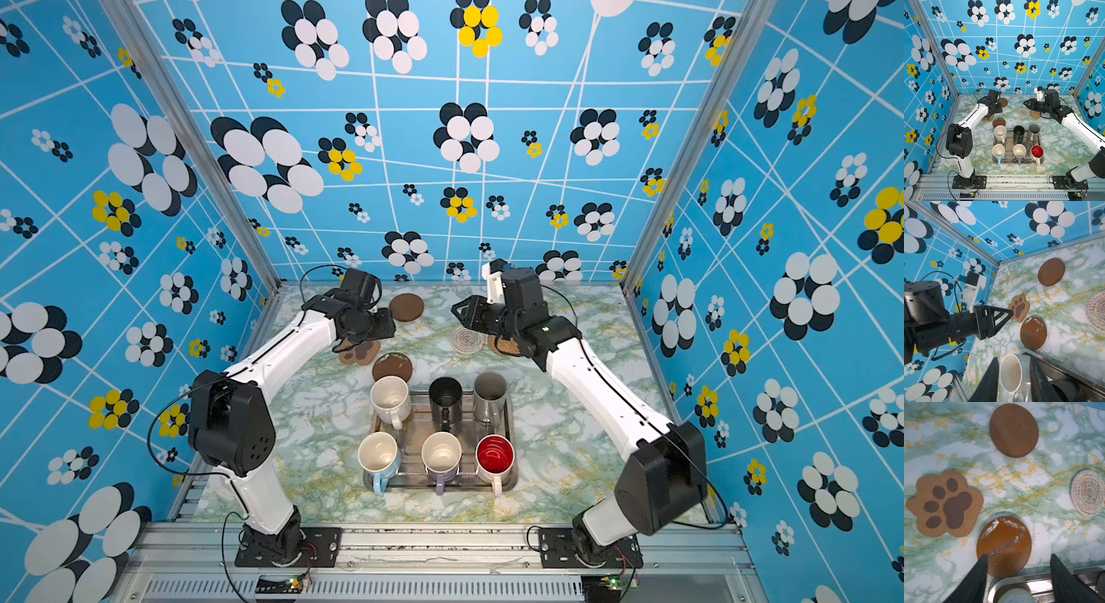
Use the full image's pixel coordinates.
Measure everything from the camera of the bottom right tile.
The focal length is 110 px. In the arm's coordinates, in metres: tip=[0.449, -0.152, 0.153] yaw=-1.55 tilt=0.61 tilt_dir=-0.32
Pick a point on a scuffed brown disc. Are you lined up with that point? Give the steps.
Scuffed brown disc: at (1004, 546)
Going straight down, the gripper lands at: (1001, 530)
Offset right in the image ≈ 0.006 m
Offset up in the image ≈ -0.031 m
Image right, in the arm's axes = (cos(yaw), sin(yaw)) = (cos(-1.55), sin(-1.55)) = (0.021, -1.000)
Image up, in the arm's axes = (-sin(yaw), cos(yaw)) = (1.000, 0.021)
Move = offset right × image right + offset up × image up = 0.006 × (0.021, -1.000) + (-0.031) × (1.000, 0.021) = (-0.031, -0.007) m
New position = tip + move = (0.449, -0.152) + (-0.031, -0.007) = (0.418, -0.159) m
Length of the move = √((-0.031)² + (-0.007)²) = 0.032 m
Lined up (within 0.02 m)? 0.032 ≥ 0.02, so no
